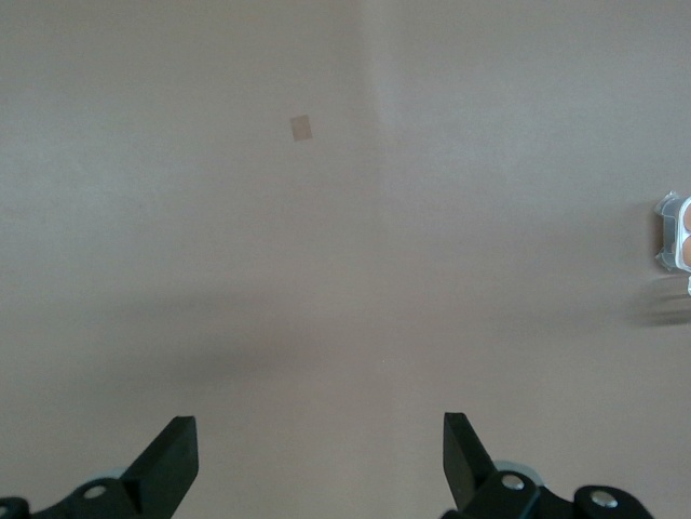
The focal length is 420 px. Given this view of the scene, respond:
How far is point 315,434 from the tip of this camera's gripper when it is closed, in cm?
46.8

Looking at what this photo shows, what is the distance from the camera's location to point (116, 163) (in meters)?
0.539

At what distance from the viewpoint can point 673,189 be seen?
1.831 ft

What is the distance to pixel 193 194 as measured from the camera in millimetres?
547

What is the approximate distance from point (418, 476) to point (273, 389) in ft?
0.810

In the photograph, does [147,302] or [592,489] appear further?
[147,302]

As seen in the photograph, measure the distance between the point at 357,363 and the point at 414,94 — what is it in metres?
0.366

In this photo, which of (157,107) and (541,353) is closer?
(157,107)

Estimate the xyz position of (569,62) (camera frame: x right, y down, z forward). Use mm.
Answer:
(284, -260, 533)

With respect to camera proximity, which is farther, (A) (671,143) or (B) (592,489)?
(A) (671,143)

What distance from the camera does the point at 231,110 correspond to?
0.533m

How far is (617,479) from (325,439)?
0.436 metres

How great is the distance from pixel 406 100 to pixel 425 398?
40.5cm

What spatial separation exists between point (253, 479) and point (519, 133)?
0.606 metres

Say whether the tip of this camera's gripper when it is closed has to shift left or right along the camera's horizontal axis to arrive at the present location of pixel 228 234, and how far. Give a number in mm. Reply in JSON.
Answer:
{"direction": "left", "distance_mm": 149}

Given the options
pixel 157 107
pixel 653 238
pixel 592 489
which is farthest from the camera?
pixel 653 238

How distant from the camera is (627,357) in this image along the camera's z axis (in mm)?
589

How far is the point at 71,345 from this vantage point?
0.570m

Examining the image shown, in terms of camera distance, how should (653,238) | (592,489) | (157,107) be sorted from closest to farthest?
(592,489) < (157,107) < (653,238)

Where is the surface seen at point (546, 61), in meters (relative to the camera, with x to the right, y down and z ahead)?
(0.254, -0.260, 0.533)

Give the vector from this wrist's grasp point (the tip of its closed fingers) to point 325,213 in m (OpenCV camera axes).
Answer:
(-0.020, -0.129, 0.389)

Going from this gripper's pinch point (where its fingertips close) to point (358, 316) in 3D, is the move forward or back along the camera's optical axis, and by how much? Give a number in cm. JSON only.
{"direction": "forward", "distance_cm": 40.8}

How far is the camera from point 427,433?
59.8cm

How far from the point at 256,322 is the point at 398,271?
20.6cm

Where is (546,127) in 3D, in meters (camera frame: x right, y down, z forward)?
(0.259, -0.179, 0.544)

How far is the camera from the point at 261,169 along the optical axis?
544 mm

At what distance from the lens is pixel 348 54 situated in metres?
0.527
